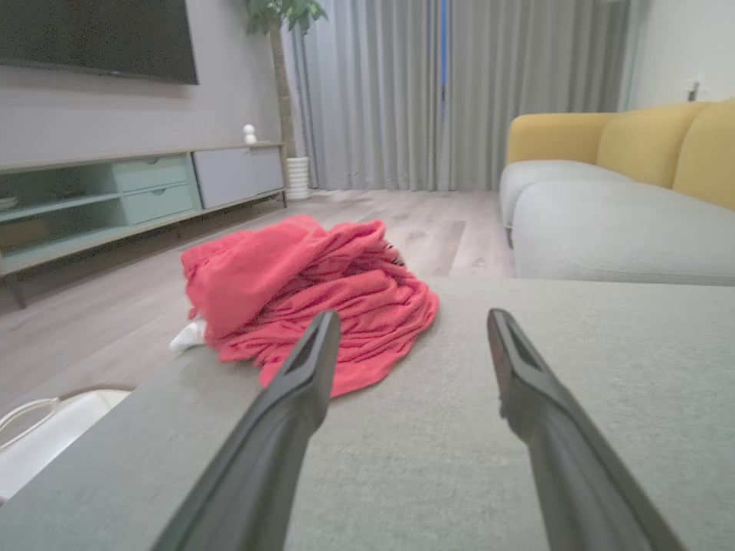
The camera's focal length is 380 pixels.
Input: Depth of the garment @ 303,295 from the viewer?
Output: 30.6 centimetres
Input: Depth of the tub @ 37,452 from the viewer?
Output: 65.4 centimetres
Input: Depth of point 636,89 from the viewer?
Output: 262.1 centimetres
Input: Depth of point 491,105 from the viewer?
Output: 337.5 centimetres
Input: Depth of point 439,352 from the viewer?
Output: 31.5 centimetres
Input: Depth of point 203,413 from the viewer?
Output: 28.5 centimetres
